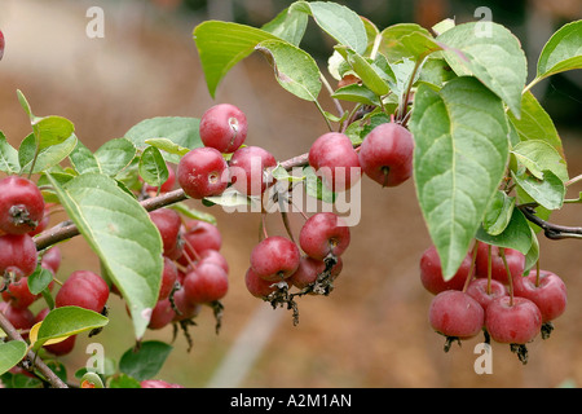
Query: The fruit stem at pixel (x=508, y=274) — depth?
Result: around 34.7 cm
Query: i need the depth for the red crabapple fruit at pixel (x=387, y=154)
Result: around 30.2 cm
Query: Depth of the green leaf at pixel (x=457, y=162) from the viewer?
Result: around 28.6 cm
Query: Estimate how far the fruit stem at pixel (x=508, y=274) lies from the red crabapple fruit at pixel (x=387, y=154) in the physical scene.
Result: around 7.5 cm
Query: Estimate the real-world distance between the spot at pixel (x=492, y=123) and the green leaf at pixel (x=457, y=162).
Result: around 1.7 cm
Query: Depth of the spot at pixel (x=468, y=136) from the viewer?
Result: around 29.2 cm
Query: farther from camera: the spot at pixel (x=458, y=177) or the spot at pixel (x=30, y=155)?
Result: the spot at pixel (x=30, y=155)
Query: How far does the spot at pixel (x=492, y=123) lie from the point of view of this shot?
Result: around 29.2 cm
